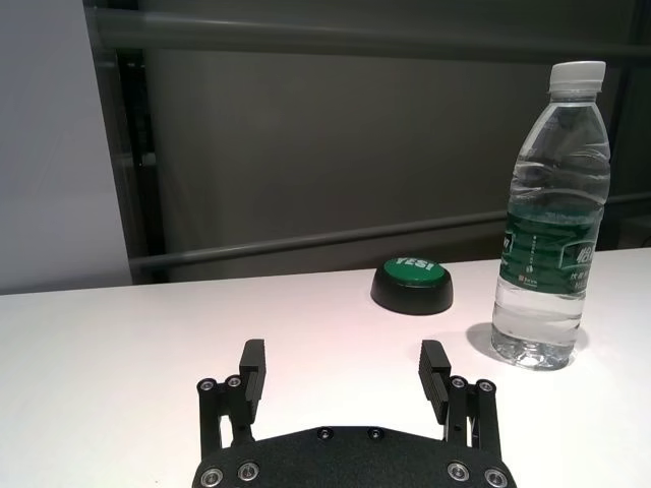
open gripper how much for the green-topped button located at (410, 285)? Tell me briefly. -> The green-topped button located at (410, 285) is approximately 80 mm in width.
